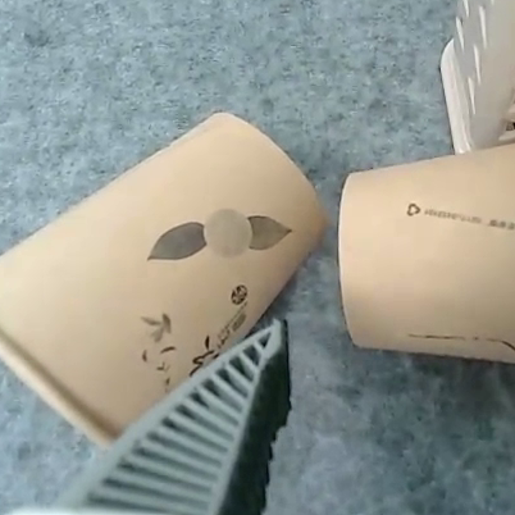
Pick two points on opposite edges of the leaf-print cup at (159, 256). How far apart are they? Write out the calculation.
Real size ≈ 8.3 cm
Opposite edges: (14, 372), (286, 156)
Size in pixels = √((286 - 14)² + (372 - 156)²) = 347 px
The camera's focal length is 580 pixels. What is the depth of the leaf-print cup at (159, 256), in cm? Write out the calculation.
Distance from the camera = focal length × real size / size in pixels = 580 × 8.3 / 347 = 13.9 cm
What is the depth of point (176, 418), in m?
0.09
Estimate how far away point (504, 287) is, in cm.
13.1
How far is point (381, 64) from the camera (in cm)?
21.5
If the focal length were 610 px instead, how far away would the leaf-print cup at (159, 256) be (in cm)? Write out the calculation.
Distance from the camera = focal length × real size / size in pixels = 610 × 8.3 / 347 = 14.6 cm
